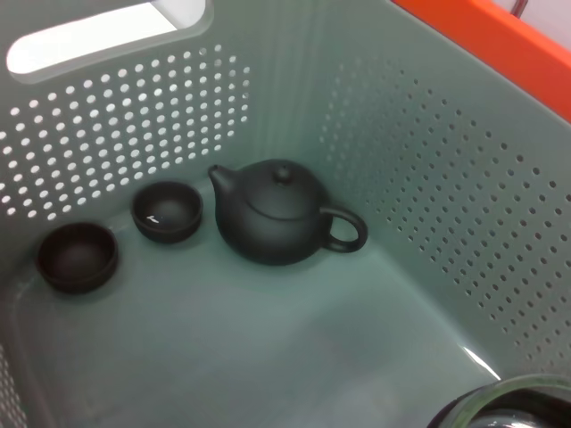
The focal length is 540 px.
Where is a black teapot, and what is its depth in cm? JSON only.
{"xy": [277, 213], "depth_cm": 33.8}
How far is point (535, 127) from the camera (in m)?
0.258
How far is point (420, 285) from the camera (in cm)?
37.0
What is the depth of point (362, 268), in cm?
37.6
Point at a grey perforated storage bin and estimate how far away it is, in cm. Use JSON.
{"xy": [202, 338], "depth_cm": 32.9}
